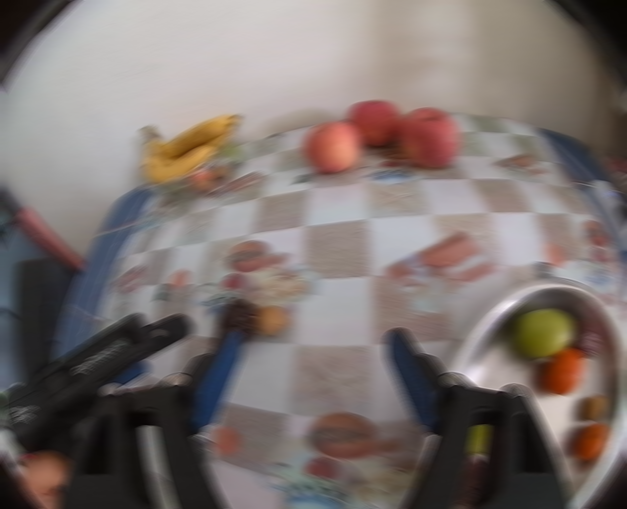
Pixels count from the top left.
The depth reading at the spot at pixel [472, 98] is 27.4 cm.
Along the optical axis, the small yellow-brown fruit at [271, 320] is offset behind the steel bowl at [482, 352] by 5.7 cm.
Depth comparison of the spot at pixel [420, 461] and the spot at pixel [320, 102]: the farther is the spot at pixel [320, 102].
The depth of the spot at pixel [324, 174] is 30.3 cm.
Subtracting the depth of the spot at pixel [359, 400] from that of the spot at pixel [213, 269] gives 10.6 cm.
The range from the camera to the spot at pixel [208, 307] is 24.5 cm.
